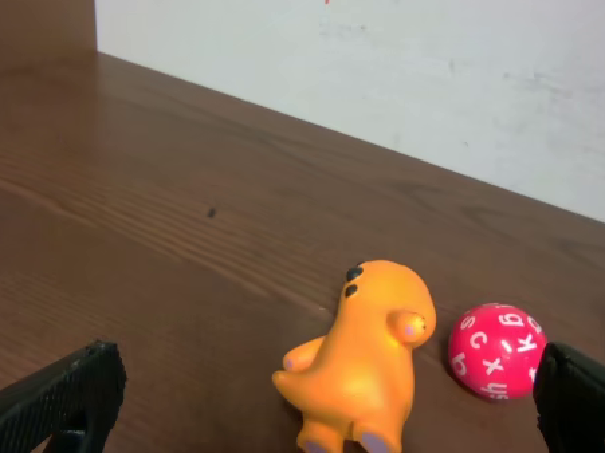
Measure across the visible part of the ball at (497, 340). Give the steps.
Actual size ≈ 6.2 cm
Edges: (481, 395), (508, 305)
Apparent size = √((508 - 481)² + (395 - 305)²) = 94 px
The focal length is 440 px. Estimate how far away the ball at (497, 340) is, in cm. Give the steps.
Distance from the camera = focal length × actual size / apparent size = 440 × 6.2 / 94 = 29.0 cm
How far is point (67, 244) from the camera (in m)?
0.337
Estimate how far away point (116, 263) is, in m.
0.332
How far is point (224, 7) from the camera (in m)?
0.590
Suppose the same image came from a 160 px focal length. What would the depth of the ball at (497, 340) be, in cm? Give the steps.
Distance from the camera = focal length × actual size / apparent size = 160 × 6.2 / 94 = 10.6 cm
